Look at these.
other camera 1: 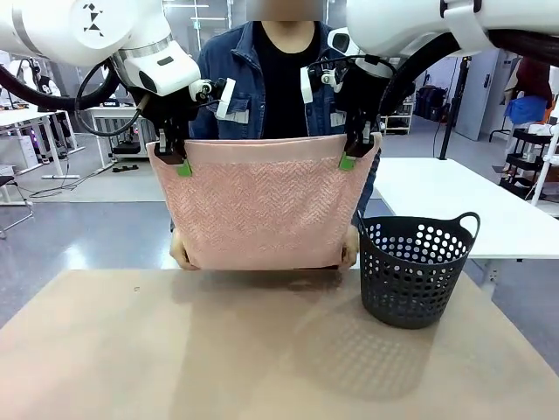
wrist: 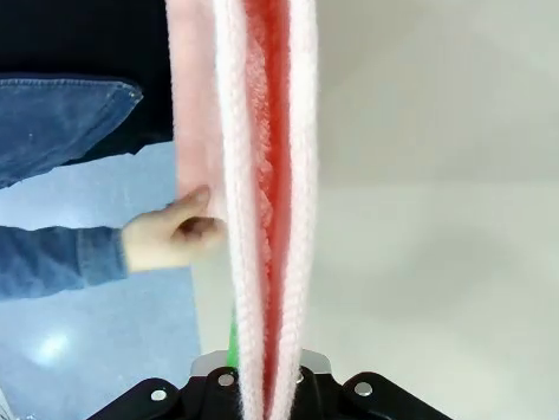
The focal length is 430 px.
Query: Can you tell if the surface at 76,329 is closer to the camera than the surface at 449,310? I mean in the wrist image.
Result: No
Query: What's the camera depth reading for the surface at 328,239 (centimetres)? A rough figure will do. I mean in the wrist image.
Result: 55 cm from the camera.
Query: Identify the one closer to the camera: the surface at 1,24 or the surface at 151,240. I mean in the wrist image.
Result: The surface at 1,24, by the look of it.
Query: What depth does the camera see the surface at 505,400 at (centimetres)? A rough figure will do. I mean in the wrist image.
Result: 54 cm or so.
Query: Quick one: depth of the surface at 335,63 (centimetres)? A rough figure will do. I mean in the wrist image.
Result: That's 48 cm.
